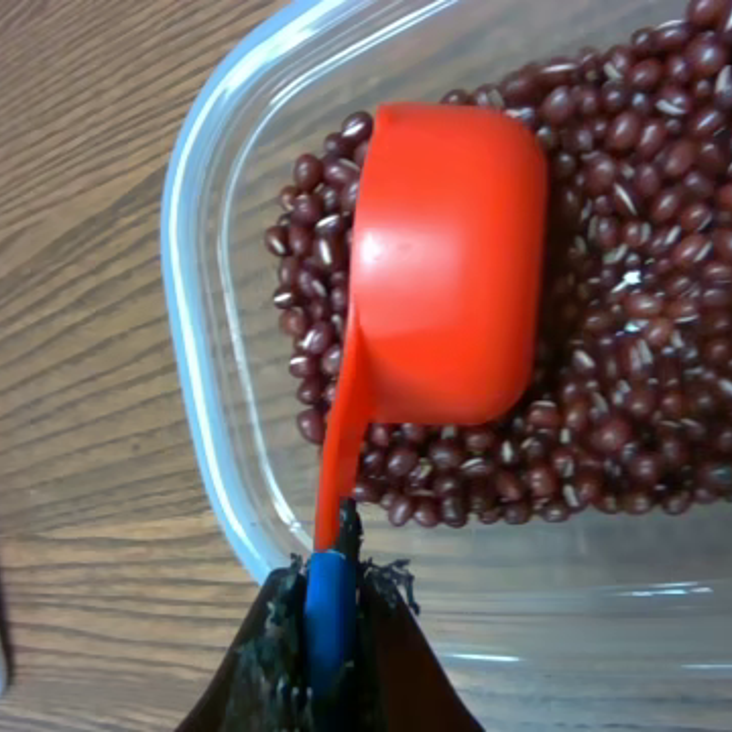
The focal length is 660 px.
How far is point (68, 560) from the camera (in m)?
0.251
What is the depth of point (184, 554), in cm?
22.4
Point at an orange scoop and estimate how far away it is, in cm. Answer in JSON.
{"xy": [440, 344], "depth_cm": 11.2}
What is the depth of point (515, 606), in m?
0.172
